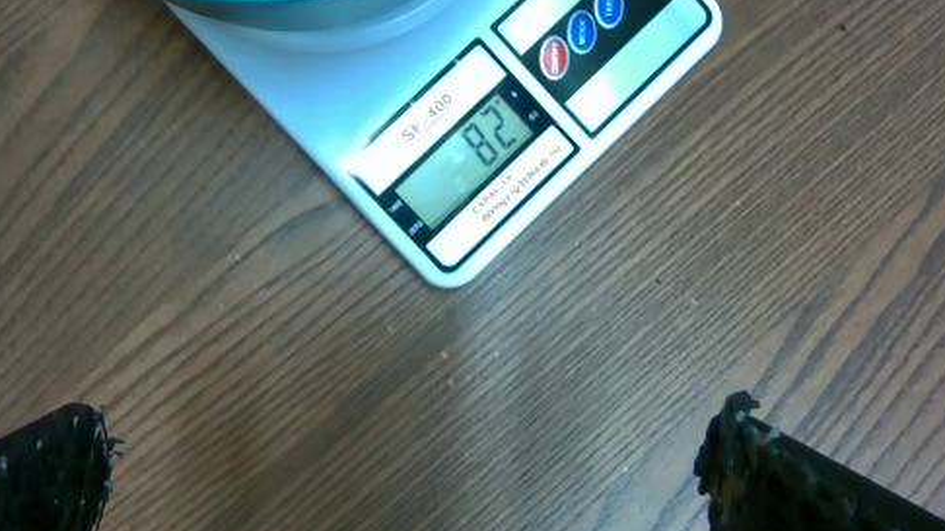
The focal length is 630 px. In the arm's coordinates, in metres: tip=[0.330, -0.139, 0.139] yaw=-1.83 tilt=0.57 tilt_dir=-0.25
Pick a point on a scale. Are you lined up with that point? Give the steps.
Scale: pixel (454, 104)
Spot straight below the gripper: (414, 352)
Gap right in the picture ~ 0.014 m
Gap up in the picture ~ 0.089 m
Picture right, in the arm's axes = (cos(yaw), sin(yaw)) = (cos(-1.83), sin(-1.83)) = (-0.256, -0.967)
Picture up, in the arm's axes = (-sin(yaw), cos(yaw)) = (0.967, -0.256)
Move = gap right * picture right + gap up * picture up = 0.014 * (-0.256, -0.967) + 0.089 * (0.967, -0.256) = (0.082, -0.036) m
Goal = tip + move = (0.330, -0.139) + (0.082, -0.036) = (0.412, -0.175) m
Distance to move = sqrt(0.082**2 + (-0.036)**2) = 0.090 m
Lined up (within 0.02 m)? 0.090 >= 0.02, so no
